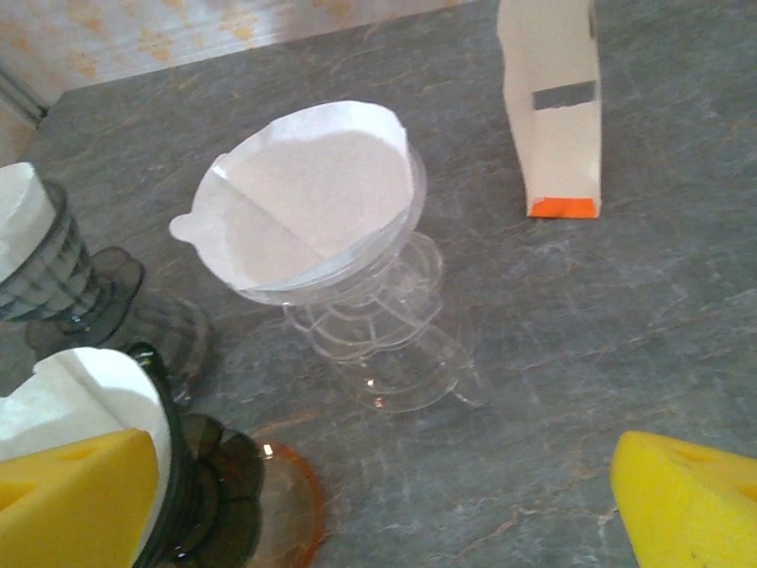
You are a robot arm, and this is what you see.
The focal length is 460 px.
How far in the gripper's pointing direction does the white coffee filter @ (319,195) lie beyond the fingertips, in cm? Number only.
17.1
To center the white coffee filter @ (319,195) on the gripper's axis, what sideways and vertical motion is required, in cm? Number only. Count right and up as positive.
-3.4, 0.5
